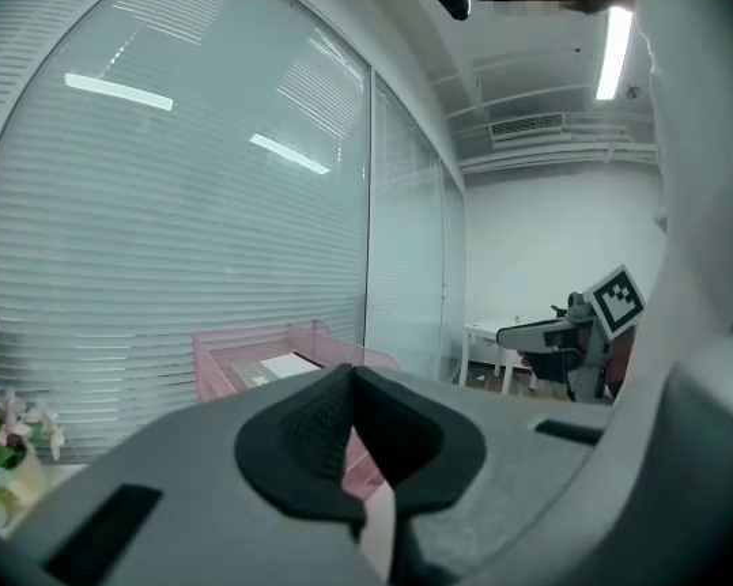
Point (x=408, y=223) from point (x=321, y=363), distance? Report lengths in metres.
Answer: 0.939 metres
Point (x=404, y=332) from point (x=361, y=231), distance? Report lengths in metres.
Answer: 0.624 metres
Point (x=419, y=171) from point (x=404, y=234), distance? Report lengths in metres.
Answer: 0.572 metres
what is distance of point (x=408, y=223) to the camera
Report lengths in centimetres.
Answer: 111.7 centimetres
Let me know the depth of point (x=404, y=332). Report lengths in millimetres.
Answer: 1128 millimetres
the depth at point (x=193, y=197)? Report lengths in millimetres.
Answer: 312 millimetres
